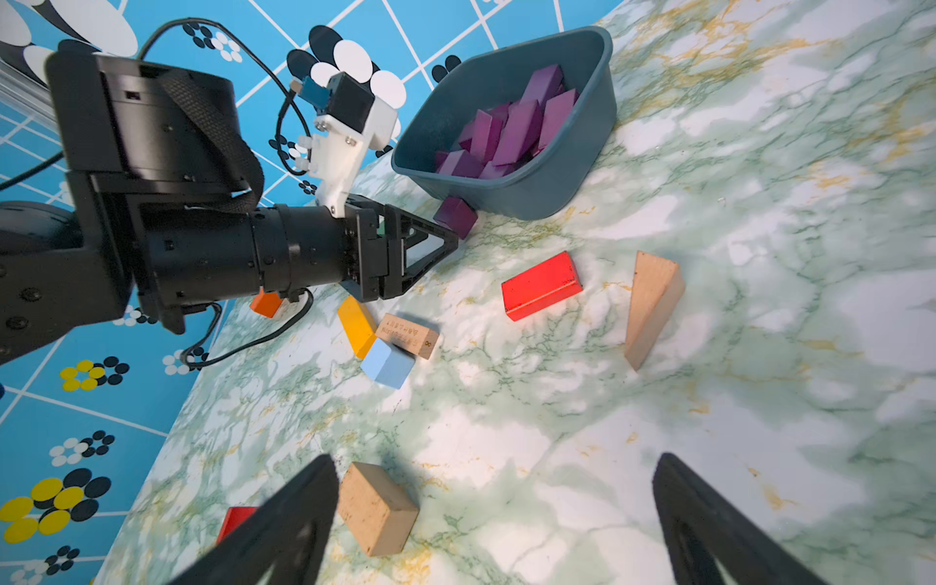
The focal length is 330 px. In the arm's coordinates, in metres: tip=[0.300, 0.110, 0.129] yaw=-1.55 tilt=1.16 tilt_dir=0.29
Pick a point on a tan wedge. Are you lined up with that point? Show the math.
Tan wedge: pixel (651, 309)
Where the gripper would land, going straight down: (601, 505)
Offset right in the image ≈ 0.053 m
Offset up in the image ≈ 0.084 m
Image right, in the arm's axes = (cos(yaw), sin(yaw)) = (cos(-1.55), sin(-1.55)) = (0.021, -1.000)
Image up, in the arm's axes = (-sin(yaw), cos(yaw)) = (1.000, 0.021)
Move = offset right * image right + offset up * image up = 0.053 * (0.021, -1.000) + 0.084 * (1.000, 0.021) = (0.085, -0.051) m
Goal = tip + move = (0.300, 0.110) + (0.085, -0.051) = (0.385, 0.059) m
Distance to move = sqrt(0.085^2 + (-0.051)^2) = 0.099 m
Lined up (within 0.02 m)? 0.099 >= 0.02, so no
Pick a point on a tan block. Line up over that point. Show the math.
Tan block: pixel (378, 506)
Where the gripper would land, going straight down: (601, 505)
Offset right in the image ≈ -0.141 m
Offset up in the image ≈ 0.001 m
Image right, in the arm's axes = (cos(yaw), sin(yaw)) = (cos(-1.55), sin(-1.55)) = (0.021, -1.000)
Image up, in the arm's axes = (-sin(yaw), cos(yaw)) = (1.000, 0.021)
Move = offset right * image right + offset up * image up = -0.141 * (0.021, -1.000) + 0.001 * (1.000, 0.021) = (-0.002, 0.141) m
Goal = tip + move = (0.300, 0.110) + (-0.002, 0.141) = (0.298, 0.251) m
Distance to move = sqrt((-0.002)^2 + 0.141^2) = 0.141 m
Lined up already (within 0.02 m)? 0.141 >= 0.02, so no
